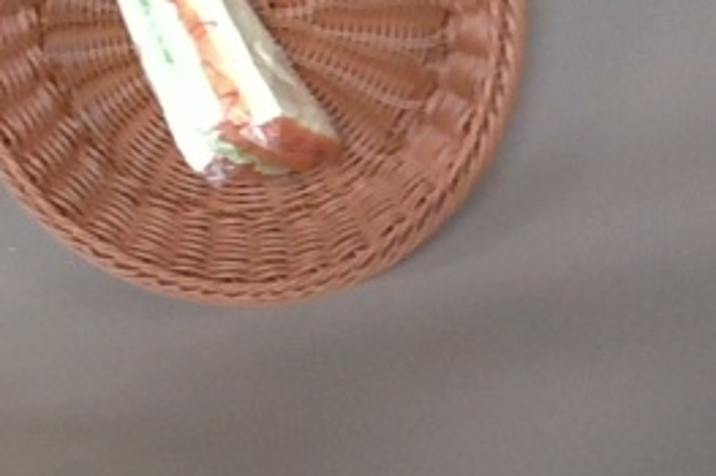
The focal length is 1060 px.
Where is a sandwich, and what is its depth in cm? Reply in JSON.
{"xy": [219, 55], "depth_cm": 49.0}
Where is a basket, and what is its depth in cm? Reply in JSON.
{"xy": [23, 137], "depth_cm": 56.8}
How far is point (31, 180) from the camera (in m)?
0.562
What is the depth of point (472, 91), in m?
0.535
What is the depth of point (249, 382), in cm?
63.8
